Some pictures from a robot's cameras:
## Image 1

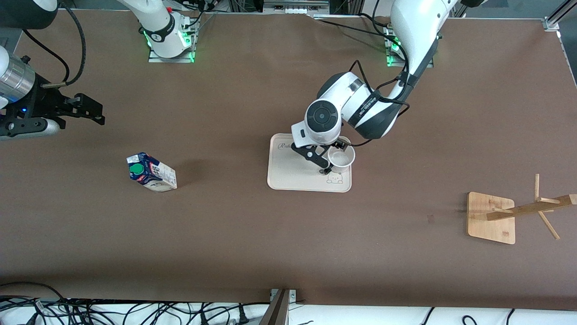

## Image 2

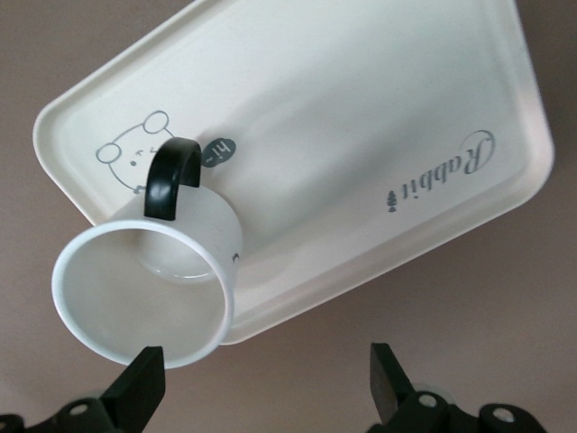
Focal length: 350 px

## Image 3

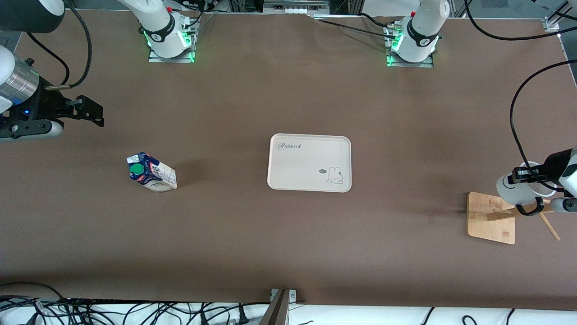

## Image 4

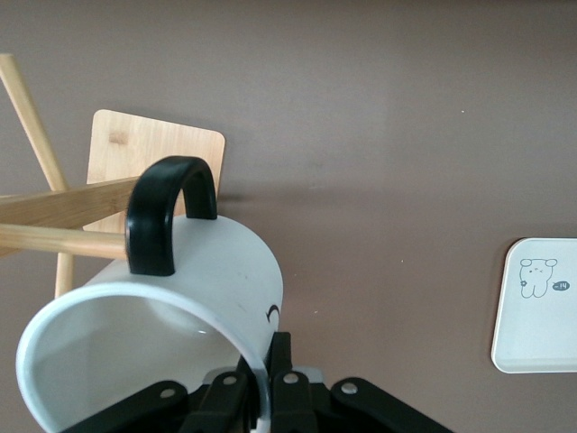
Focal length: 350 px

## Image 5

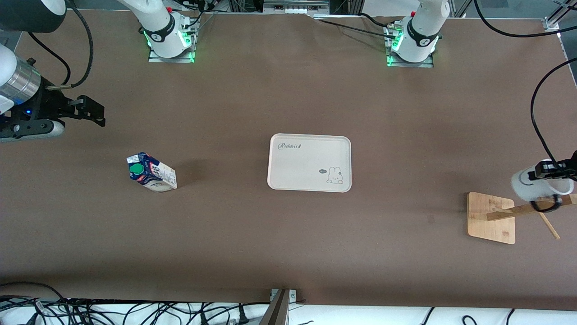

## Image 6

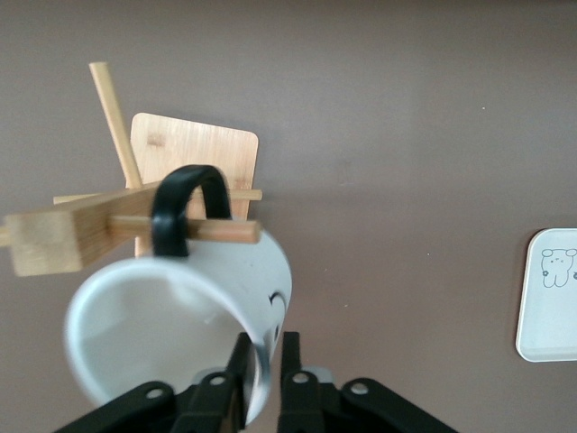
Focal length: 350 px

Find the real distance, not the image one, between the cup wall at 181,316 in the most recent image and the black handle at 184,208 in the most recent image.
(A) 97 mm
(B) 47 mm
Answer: (A) 97 mm
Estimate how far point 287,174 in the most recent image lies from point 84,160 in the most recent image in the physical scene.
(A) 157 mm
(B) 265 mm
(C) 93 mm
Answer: (B) 265 mm
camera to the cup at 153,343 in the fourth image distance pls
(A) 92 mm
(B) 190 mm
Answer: (B) 190 mm
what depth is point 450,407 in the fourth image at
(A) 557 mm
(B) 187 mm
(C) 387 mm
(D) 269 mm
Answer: (A) 557 mm
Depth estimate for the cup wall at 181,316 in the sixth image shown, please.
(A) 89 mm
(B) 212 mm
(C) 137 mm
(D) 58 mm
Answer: (B) 212 mm
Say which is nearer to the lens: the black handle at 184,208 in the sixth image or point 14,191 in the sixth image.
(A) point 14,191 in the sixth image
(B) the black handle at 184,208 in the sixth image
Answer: (B) the black handle at 184,208 in the sixth image
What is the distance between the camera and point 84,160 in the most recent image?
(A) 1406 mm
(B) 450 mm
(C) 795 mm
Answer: (B) 450 mm
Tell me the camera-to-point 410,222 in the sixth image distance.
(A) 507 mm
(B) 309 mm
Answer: (A) 507 mm
